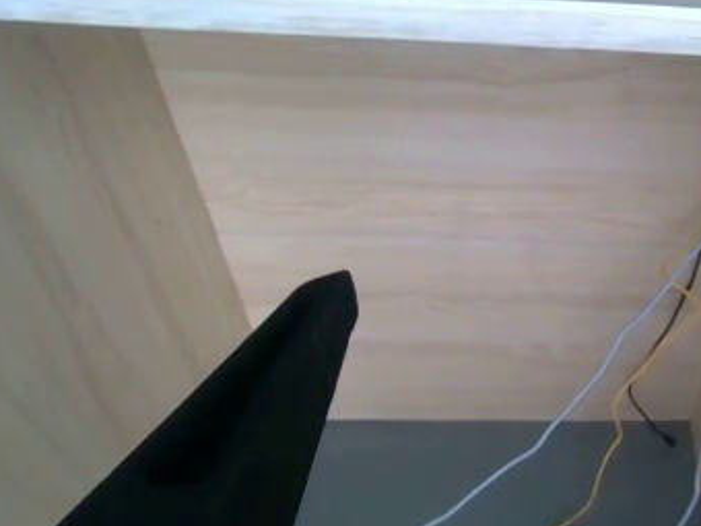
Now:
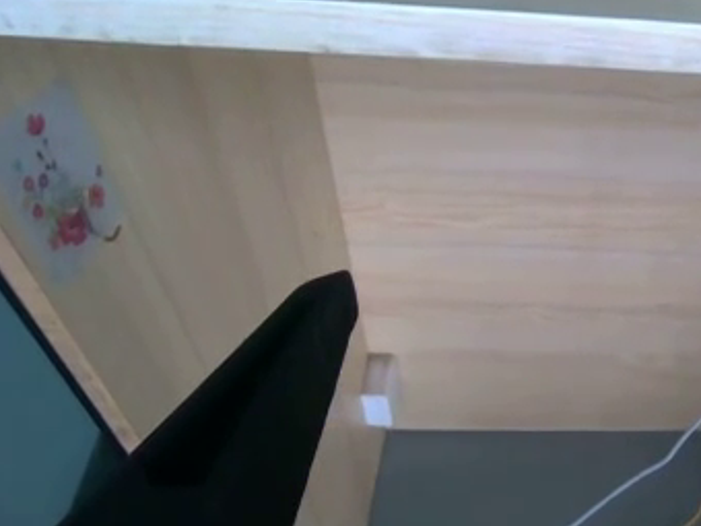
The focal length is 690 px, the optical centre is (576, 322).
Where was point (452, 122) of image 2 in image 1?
[297, 108]
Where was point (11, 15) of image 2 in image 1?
out of view
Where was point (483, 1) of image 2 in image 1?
out of view
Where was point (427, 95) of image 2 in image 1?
[267, 81]
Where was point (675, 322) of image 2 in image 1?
[559, 310]
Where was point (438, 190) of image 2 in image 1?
[295, 176]
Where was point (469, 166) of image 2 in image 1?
[322, 151]
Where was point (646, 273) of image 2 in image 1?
[520, 260]
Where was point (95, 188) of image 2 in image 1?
out of view
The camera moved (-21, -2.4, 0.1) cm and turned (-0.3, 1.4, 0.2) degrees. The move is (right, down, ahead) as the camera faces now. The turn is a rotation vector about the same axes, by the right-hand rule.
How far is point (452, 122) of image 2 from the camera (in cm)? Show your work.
Match in image 1: (297, 108)
Lens distortion: small
Without the rotation = (297, 108) rotated by (0.3, -1.4, -0.2) degrees = (276, 103)
Shift in x = 276 - 452 = -176 px
Pixels from centre = 276 - 576 = -300 px
Depth = (focal length * move right - pixels from centre * move ahead) / shift = (690 * (-21) - (-300) * 0.1) / (-176) = (-14490 - (-30)) / (-176) = -14460 / (-176) = 82.2 cm
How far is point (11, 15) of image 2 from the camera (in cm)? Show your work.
Match in image 1: out of view, so can't triangulate
Estimated depth: about 20.7 cm
